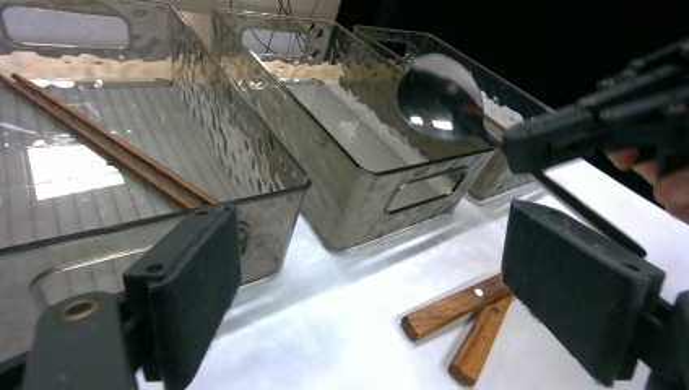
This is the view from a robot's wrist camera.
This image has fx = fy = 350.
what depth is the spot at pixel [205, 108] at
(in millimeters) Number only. 290
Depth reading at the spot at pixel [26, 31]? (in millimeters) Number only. 276
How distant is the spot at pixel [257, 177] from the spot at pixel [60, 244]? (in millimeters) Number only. 126
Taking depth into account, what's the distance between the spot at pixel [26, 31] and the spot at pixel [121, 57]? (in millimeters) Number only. 64
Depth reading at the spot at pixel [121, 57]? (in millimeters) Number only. 322
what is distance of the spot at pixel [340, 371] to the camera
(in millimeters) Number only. 193
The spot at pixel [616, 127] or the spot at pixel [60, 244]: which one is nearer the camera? spot at pixel [60, 244]
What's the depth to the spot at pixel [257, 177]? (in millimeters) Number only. 236
